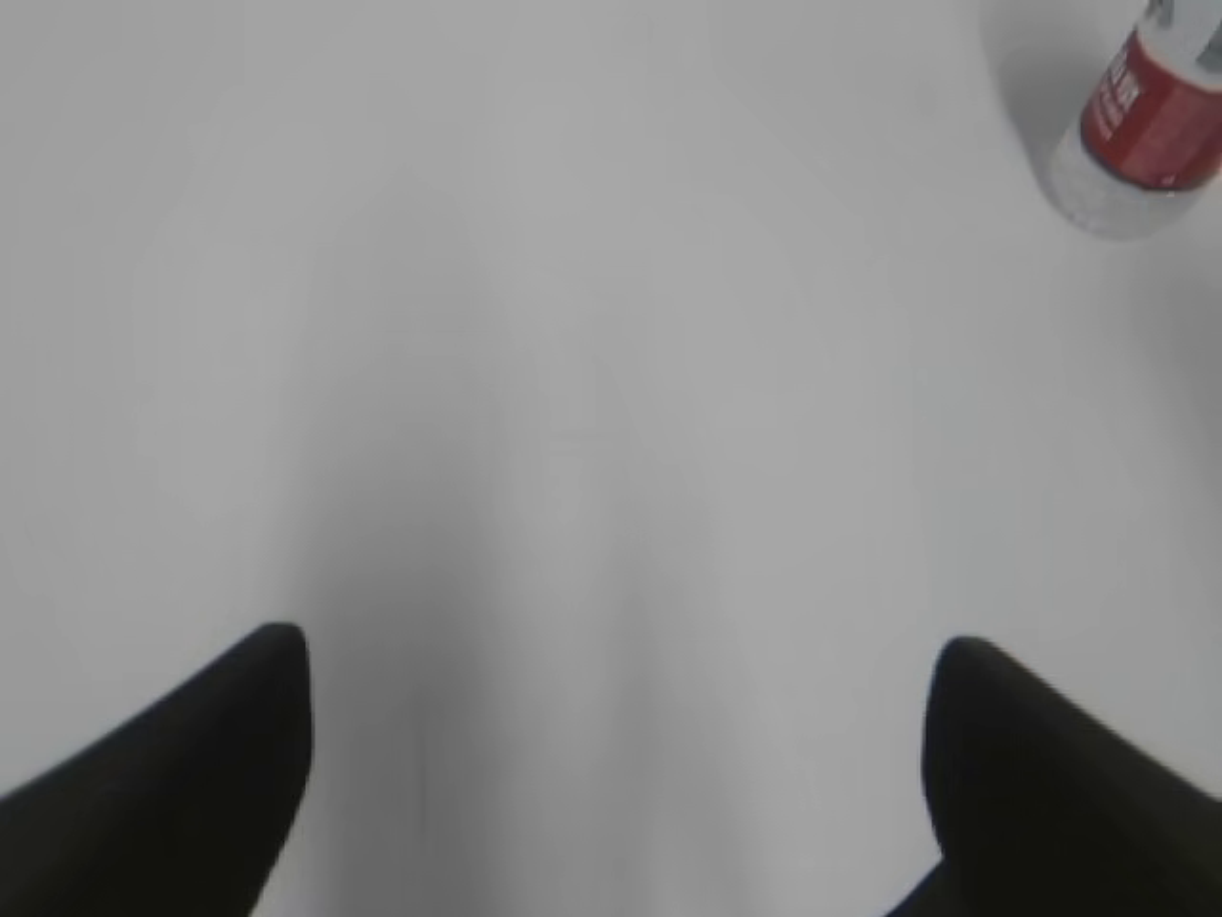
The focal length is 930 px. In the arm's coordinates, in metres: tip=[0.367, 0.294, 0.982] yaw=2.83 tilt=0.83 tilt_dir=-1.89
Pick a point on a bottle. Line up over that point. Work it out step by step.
Bottle: at (1146, 125)
Spot straight below the gripper: (613, 826)
Error right in the image ≈ 0.203 m
Error up in the image ≈ 0.250 m
Image right, in the arm's axes = (cos(yaw), sin(yaw)) = (cos(2.83), sin(2.83)) = (-0.952, 0.307)
Image up, in the arm's axes = (-sin(yaw), cos(yaw)) = (-0.307, -0.952)
Move = error right × image right + error up × image up = 0.203 × (-0.952, 0.307) + 0.250 × (-0.307, -0.952) = (-0.270, -0.176) m
Target = tip + move = (0.367, 0.294) + (-0.270, -0.176) = (0.097, 0.118) m
Length of the move = √((-0.270)² + (-0.176)²) = 0.322 m
Already lined up (within 0.02 m)? 0.322 ≥ 0.02, so no
